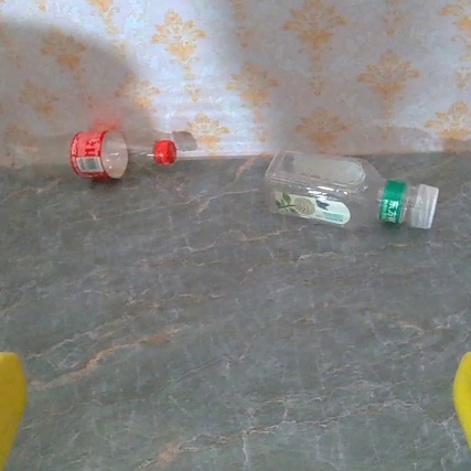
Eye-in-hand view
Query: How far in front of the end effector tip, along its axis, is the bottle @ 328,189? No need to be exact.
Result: 31 centimeters.
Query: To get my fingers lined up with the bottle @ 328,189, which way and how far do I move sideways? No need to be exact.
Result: Right 8 centimeters.
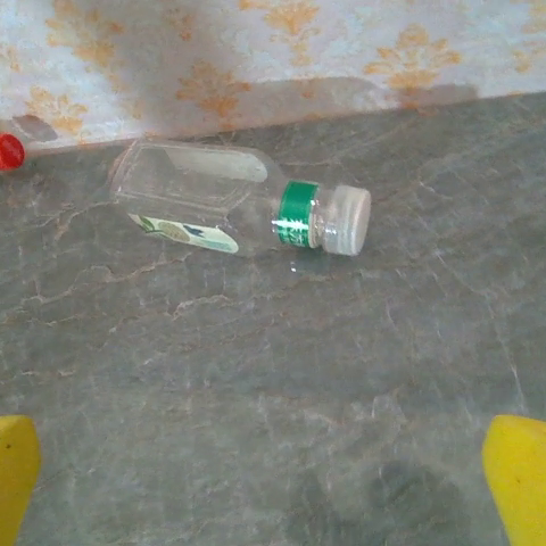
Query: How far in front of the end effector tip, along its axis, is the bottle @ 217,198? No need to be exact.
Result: 19 centimeters.
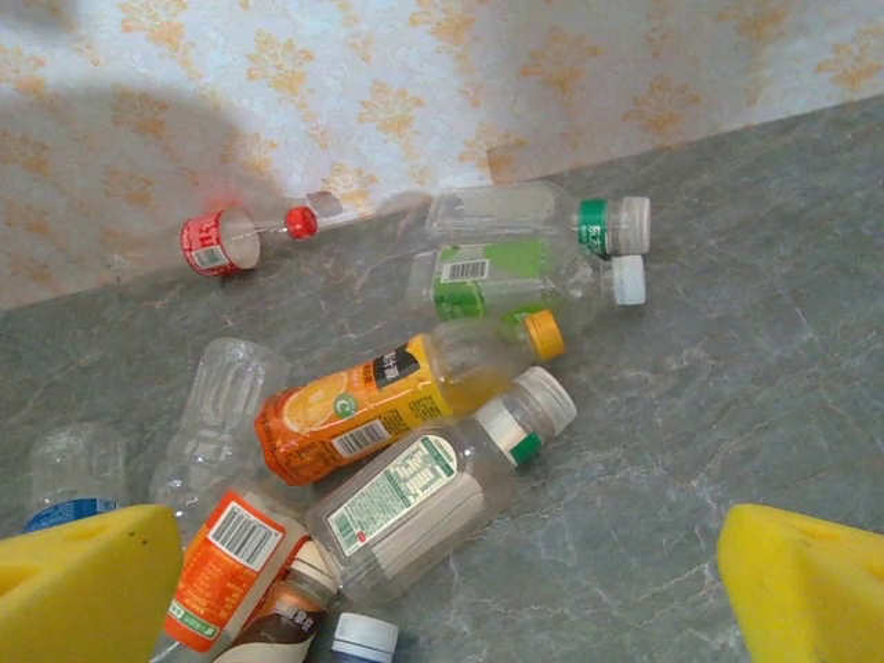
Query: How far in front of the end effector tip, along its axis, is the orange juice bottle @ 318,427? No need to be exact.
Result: 21 centimeters.
